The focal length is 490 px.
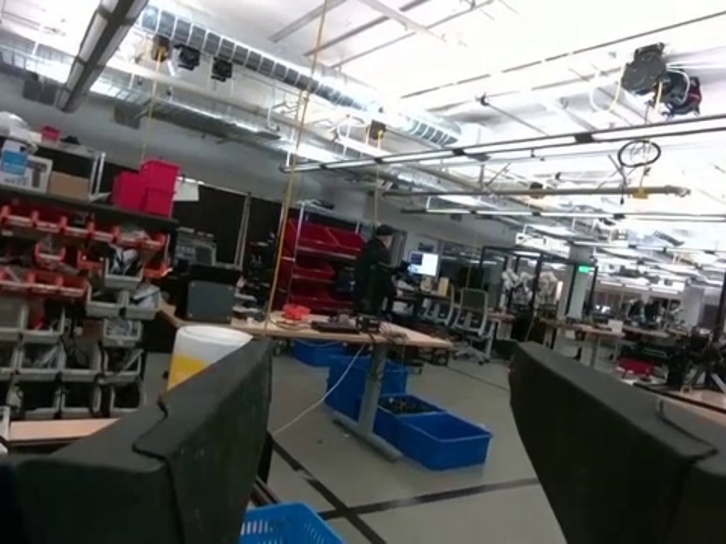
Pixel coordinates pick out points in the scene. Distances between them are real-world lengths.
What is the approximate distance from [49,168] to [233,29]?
2.354 metres

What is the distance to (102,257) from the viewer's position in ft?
6.682

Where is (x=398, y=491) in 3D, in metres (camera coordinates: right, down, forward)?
(0.179, 1.132, 2.517)

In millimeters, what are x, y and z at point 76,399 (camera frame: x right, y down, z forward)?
(-1249, 557, 2058)

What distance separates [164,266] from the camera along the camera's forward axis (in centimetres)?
222.4

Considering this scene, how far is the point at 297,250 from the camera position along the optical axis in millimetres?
4597

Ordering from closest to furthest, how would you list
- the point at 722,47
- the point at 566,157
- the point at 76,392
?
the point at 76,392, the point at 722,47, the point at 566,157

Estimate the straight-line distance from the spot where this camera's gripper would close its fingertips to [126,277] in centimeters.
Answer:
218.1

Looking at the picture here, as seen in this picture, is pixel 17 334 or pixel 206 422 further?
pixel 17 334

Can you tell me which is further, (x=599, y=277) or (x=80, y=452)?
(x=599, y=277)

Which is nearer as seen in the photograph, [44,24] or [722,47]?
[722,47]

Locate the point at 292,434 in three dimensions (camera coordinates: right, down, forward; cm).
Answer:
(-44.0, 100.9, 301.4)

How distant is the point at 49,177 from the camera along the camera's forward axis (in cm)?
194.2

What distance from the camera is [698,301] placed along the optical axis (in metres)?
4.956

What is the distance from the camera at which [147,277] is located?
214.9cm

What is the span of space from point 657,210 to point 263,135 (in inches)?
160.15

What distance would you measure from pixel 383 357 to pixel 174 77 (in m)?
3.200

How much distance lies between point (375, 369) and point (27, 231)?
1.998m

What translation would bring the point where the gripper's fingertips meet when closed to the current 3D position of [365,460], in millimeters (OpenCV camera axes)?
(4, 1072, 2723)

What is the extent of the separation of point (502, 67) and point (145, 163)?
3008mm

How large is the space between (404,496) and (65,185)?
7.072ft

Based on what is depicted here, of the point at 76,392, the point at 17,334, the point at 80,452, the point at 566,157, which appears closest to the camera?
the point at 80,452

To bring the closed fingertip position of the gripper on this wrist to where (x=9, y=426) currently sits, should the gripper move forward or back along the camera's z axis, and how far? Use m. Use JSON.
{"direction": "forward", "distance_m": 0.569}

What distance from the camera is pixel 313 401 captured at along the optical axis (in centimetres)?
361.9

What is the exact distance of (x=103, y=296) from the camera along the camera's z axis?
2.040m

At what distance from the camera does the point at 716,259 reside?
4900 millimetres

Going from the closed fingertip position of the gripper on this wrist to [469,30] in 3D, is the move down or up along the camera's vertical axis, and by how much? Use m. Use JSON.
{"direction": "up", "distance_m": 1.763}
